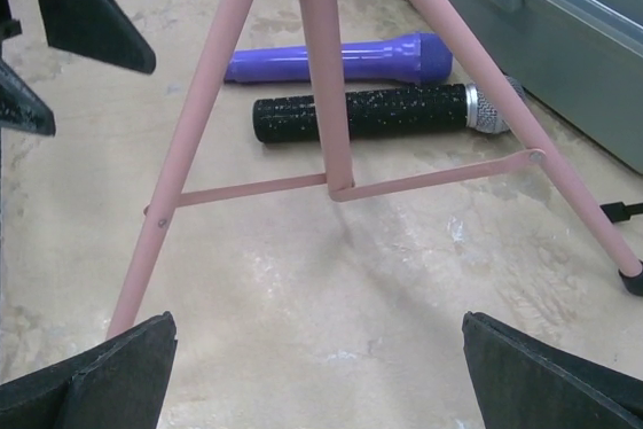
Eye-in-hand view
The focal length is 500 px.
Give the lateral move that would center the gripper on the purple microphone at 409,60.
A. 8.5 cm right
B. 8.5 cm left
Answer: A.
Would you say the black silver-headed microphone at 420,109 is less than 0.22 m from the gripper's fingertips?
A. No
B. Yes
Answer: A.
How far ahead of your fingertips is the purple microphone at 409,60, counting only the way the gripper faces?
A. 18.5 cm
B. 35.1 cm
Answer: B.
